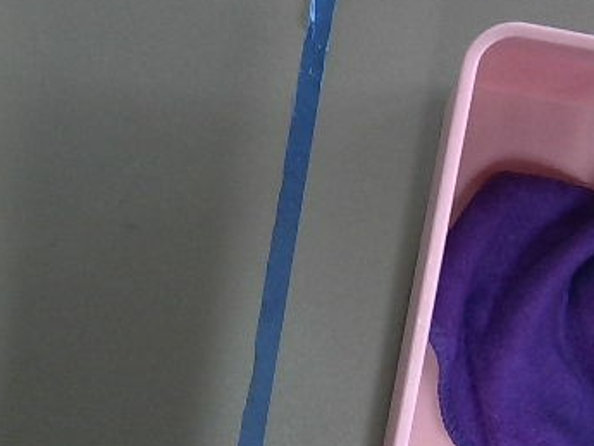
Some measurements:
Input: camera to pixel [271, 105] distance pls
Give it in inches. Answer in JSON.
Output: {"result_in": 12.9}
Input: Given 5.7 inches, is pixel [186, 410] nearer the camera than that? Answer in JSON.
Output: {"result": false}
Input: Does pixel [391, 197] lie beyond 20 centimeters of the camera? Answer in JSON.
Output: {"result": true}
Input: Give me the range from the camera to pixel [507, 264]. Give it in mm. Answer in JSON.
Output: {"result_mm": 318}
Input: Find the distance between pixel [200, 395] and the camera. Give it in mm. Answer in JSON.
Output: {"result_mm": 344}
